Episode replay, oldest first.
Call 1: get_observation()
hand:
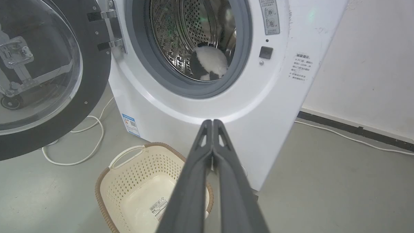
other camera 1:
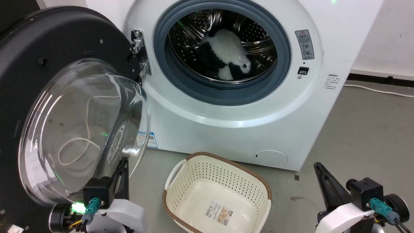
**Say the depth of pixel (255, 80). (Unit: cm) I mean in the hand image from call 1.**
It's 37.1cm away.

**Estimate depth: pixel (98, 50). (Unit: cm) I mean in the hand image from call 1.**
It's 44.1cm away.

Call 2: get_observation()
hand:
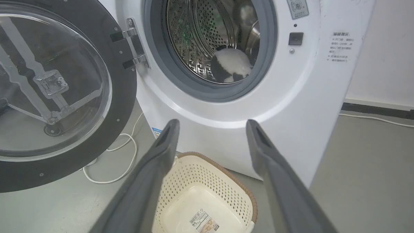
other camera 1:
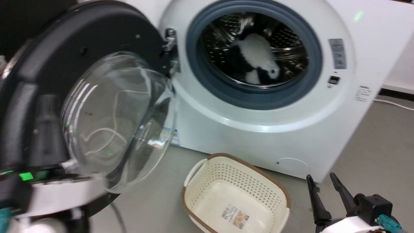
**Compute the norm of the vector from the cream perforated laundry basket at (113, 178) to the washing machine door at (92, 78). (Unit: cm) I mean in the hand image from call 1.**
I'd say 29.8cm.

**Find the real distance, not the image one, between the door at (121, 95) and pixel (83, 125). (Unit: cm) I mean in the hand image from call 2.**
I'd say 12.3cm.

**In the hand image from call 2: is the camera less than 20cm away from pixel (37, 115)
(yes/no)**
no

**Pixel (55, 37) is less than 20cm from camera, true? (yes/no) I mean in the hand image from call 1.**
no

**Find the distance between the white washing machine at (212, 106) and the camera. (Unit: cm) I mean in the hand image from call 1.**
47.1cm from the camera.

